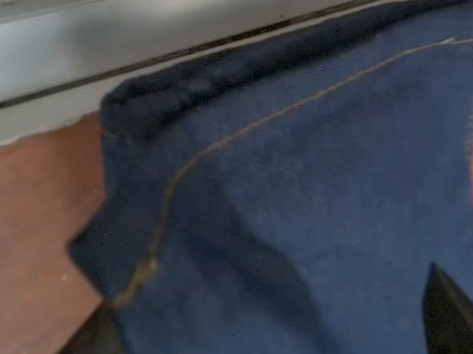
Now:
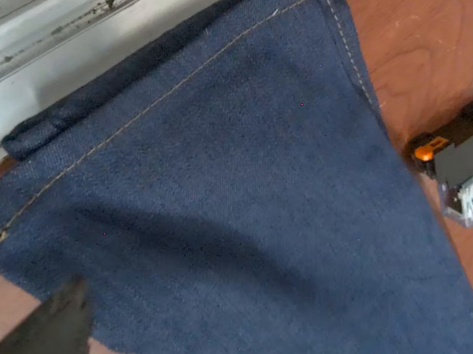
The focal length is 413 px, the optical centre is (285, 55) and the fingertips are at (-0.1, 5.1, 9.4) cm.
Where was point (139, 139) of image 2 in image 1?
[259, 148]
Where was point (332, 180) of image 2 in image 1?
[421, 249]
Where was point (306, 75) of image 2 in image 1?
[439, 122]
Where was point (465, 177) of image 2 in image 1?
out of view
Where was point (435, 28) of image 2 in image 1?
out of view
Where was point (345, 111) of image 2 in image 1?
[455, 174]
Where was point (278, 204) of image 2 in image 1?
[355, 260]
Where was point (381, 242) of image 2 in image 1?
[421, 319]
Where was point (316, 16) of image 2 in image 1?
out of view
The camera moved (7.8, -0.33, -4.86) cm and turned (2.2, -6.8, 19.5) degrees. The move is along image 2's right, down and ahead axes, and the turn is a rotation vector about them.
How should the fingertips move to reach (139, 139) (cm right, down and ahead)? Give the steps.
Match in image 1: (259, 148)
Lens distortion: small
With the camera's turn undone = (259, 148) rotated by (-2.2, 6.8, -19.5) degrees = (343, 160)
Shift in x = 343 − 139 = 204 px
Pixels from centre = 343 − 285 = 58 px
Depth = (focal length × move right − pixels from centre × move ahead) ÷ shift = (413 × 7.8 − 58 × (-4.86)) ÷ 204 = (3221.4 − (-281.88)) ÷ 204 = 3503.28 ÷ 204 = 17.2 cm
Right of the camera ≈ -6.1 cm
Down from the camera ≈ 3.3 cm
From the fingertips = (right, down, depth) − fingertips = (-6.1, 3.3, 17.2) − (-0.1, 5.1, 9.4) = (-6.0, -1.8, 7.8) cm
Is that point where the fingertips would close? no
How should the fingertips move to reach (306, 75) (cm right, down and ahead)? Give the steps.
Match in image 1: (439, 122)
Lens distortion: small
With the camera's turn undone = (439, 122) rotated by (-2.2, 6.8, -19.5) degrees = (515, 75)
Shift in x = 515 − 306 = 209 px
Pixels from centre = 515 − 285 = 230 px
Depth = (focal length × move right − pixels from centre × move ahead) ÷ shift = (413 × 7.8 − 230 × (-4.86)) ÷ 209 = (3221.4 − (-1117.8)) ÷ 209 = 4339.2 ÷ 209 = 20.8 cm
Right of the camera = (x − centre x) × depth ÷ focal length = (306 − 285) × 20.8 ÷ 413 = 1.1 cm
Down from the camera = (y − centre y) × depth ÷ focal length = (75 − 55) × 20.8 ÷ 413 = 1.0 cm
From the fingertips = (right, down, depth) − fingertips = (1.1, 1.0, 20.8) − (-0.1, 5.1, 9.4) = (1.2, -4.1, 11.4) cm
Is that point where the fingertips would close? no
